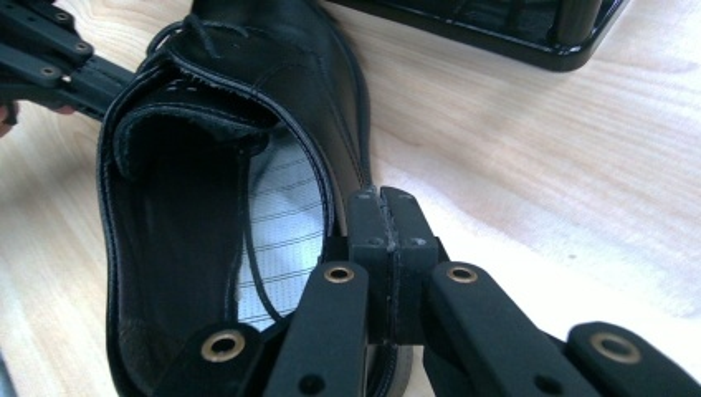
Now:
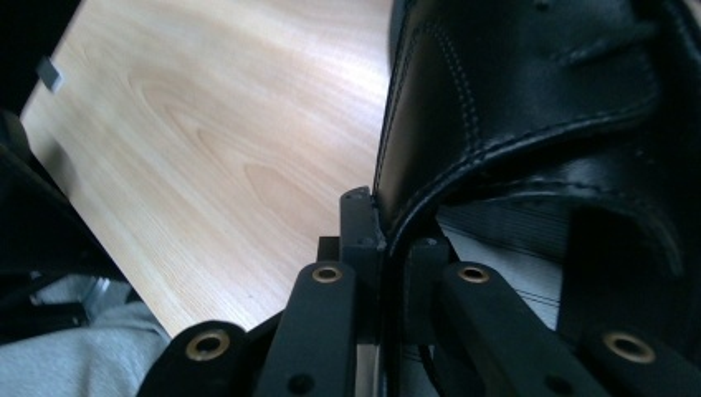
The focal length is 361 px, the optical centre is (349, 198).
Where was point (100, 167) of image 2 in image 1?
out of view
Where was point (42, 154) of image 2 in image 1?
out of view
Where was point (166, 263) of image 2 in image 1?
[29, 291]
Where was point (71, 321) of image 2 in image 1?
out of view
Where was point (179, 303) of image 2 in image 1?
[30, 335]
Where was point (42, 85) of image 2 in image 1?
out of view
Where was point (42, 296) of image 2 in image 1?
out of view
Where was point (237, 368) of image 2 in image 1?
on the gripper
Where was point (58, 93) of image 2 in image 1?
out of view
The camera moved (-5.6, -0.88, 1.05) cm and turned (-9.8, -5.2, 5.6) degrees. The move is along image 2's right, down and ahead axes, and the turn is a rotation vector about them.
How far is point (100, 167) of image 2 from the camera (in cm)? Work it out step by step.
Same point in image 1: out of view, so can't triangulate
Estimated depth ≈ 31.8 cm
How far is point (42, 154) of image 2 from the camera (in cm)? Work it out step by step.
Same point in image 1: out of view, so can't triangulate
Estimated depth ≈ 36.5 cm
